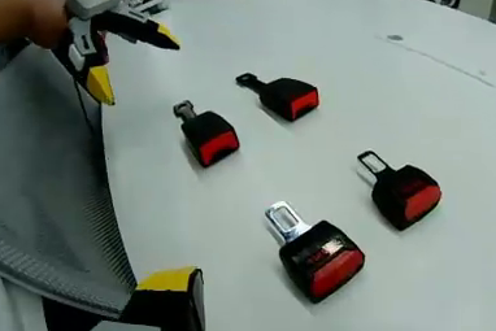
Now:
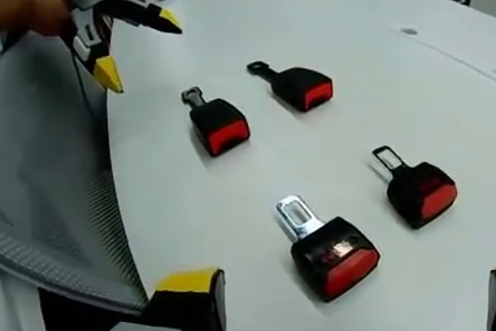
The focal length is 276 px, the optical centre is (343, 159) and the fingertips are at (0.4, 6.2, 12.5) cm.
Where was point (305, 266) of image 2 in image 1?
[293, 269]
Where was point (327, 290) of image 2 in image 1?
[314, 290]
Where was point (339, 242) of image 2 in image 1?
[324, 244]
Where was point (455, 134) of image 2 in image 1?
[440, 135]
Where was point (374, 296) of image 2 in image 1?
[361, 296]
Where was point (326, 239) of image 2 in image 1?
[312, 242]
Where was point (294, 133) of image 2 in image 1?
[281, 142]
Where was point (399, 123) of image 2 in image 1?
[385, 127]
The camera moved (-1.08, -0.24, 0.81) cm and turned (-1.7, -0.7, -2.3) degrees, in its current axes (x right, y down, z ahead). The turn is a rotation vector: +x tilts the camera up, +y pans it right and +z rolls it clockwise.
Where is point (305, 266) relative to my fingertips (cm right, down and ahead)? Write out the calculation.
Match in image 1: (293, 269)
Lens distortion: too large to triangulate
Estimated depth: about 18.0 cm
Right of the camera: about -2.6 cm
Down from the camera: about 7.5 cm
Offset = (right, down, depth) - fingertips = (-2.6, 7.5, 18.0) - (0.4, 6.2, 12.5) = (-3.0, 1.3, 5.5) cm
Between the fingers? no
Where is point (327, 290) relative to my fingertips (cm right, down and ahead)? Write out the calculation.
Match in image 1: (314, 290)
Lens distortion: too large to triangulate
Estimated depth: about 17.3 cm
Right of the camera: about -1.1 cm
Down from the camera: about 8.9 cm
Offset = (right, down, depth) - fingertips = (-1.1, 8.9, 17.3) - (0.4, 6.2, 12.5) = (-1.5, 2.7, 4.8) cm
Between the fingers? no
